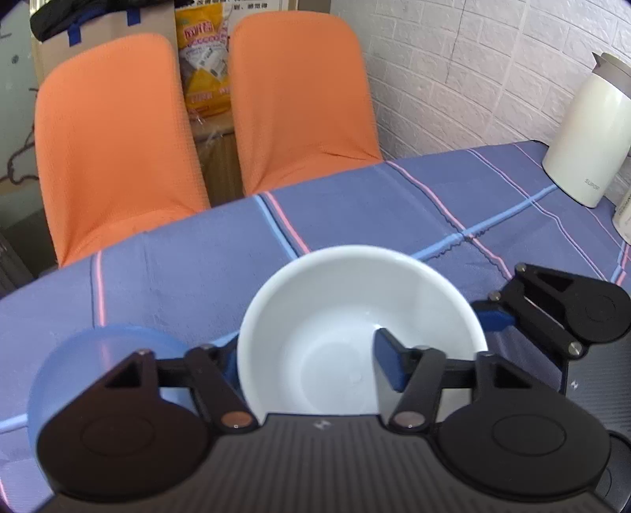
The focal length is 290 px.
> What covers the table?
A striped tablecloth
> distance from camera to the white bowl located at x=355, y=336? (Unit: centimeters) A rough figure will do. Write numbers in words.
sixteen centimetres
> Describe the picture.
A black gripper is at a white bowl on a cloth-covered table, with two orange chairs and a white jug beyond it.
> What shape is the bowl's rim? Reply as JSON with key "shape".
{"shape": "round"}
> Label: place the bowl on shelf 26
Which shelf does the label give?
Shelf 26
